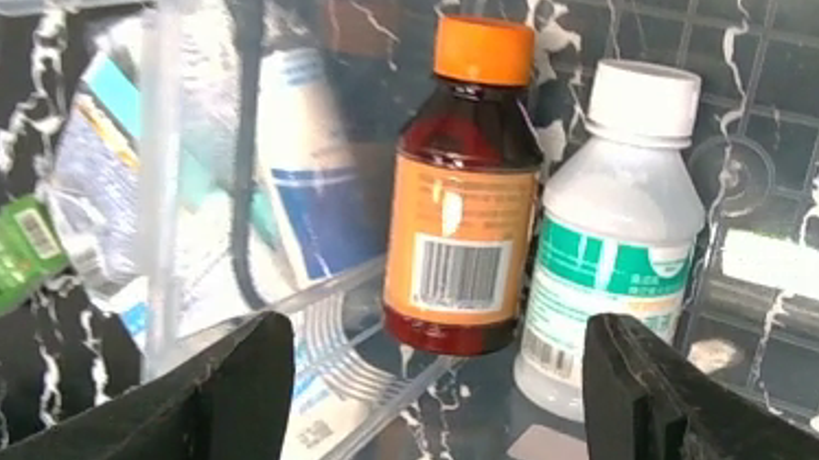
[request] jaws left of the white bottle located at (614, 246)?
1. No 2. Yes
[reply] 2
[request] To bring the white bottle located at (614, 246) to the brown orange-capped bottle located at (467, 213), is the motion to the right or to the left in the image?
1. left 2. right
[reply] 1
